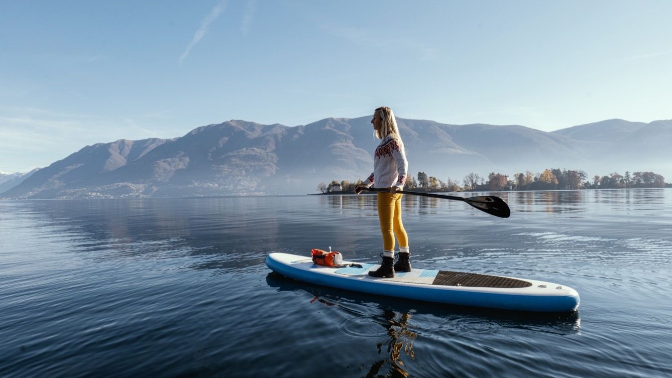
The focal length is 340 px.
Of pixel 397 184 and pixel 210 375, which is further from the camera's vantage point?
pixel 397 184

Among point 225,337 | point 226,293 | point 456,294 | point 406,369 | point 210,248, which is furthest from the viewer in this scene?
point 210,248

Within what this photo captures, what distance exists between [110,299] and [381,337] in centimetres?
661

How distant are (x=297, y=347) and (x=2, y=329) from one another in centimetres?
573

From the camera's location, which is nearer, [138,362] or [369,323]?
[138,362]

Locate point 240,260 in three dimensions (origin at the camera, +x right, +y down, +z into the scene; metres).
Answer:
(-3.52, 2.65, 12.43)

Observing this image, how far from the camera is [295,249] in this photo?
1470 centimetres

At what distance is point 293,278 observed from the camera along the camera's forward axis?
9414 millimetres

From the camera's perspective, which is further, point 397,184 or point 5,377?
point 397,184

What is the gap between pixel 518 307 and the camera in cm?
634

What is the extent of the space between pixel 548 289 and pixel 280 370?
5120 millimetres

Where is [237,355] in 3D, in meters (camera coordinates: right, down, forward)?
(-1.44, 2.44, 4.91)

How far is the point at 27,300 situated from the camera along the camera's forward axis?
819cm

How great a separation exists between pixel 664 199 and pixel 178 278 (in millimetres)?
74939

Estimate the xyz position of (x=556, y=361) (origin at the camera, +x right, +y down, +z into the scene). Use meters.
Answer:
(2.97, 2.32, 4.54)

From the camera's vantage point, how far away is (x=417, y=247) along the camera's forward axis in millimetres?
14391

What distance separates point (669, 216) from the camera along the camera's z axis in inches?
1024

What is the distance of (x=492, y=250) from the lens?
1305cm

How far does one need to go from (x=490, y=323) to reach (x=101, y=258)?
1442 cm

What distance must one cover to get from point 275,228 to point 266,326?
1810 centimetres

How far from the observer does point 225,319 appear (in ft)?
20.9

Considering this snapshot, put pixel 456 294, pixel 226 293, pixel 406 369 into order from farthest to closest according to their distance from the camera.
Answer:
pixel 226 293, pixel 456 294, pixel 406 369

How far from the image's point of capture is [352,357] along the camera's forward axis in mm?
4777
